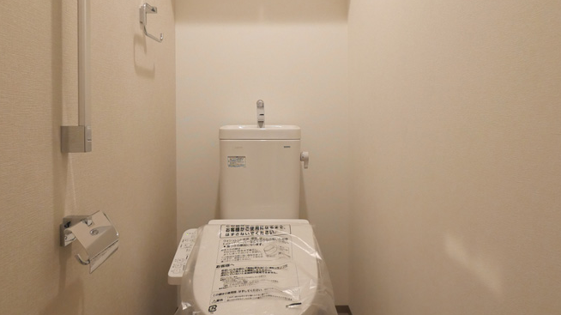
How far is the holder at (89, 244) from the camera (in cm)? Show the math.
Endpoints: (65, 217), (104, 262)
Real span ≈ 13.0 cm
Apparent span = √((104 - 65)² + (262 - 217)²) = 60 px
Focal length ≈ 340 px
Depth = focal length · real span / apparent span = 340 · 13.0 / 60 = 73.7 cm
